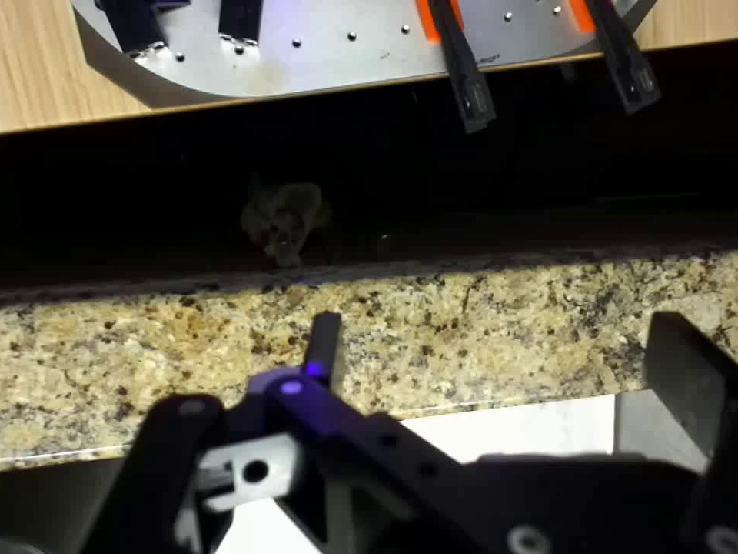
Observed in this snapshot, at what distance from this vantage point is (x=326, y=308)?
32.8 cm

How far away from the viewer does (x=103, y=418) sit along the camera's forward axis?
32.0cm

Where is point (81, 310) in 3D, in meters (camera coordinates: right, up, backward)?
(-0.154, -0.018, -0.309)

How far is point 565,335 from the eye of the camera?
1.165 ft

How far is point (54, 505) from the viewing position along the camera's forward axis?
35.4 cm

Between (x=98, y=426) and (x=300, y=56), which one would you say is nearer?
(x=98, y=426)

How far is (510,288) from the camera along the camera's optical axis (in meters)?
0.344

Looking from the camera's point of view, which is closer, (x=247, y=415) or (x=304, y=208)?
(x=247, y=415)

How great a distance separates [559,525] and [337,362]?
7.4 cm

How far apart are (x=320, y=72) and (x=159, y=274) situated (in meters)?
0.191

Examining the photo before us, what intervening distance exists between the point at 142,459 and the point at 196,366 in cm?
23.5

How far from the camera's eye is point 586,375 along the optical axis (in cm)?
36.2

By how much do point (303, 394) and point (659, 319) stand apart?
10.0 cm

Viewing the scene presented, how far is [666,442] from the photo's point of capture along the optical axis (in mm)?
468

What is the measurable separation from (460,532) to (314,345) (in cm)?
7.3

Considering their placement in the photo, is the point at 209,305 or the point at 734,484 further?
the point at 209,305

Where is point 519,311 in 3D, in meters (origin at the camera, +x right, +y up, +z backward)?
(0.094, -0.021, -0.347)

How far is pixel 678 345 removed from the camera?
0.141 meters

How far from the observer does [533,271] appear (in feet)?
1.129

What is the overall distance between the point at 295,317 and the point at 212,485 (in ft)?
0.722

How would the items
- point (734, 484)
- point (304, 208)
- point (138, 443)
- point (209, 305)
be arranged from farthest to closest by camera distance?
point (304, 208) → point (209, 305) → point (138, 443) → point (734, 484)

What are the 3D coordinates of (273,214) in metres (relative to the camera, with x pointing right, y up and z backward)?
(-0.102, 0.067, -0.607)

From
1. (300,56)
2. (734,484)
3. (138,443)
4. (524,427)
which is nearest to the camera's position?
(734,484)
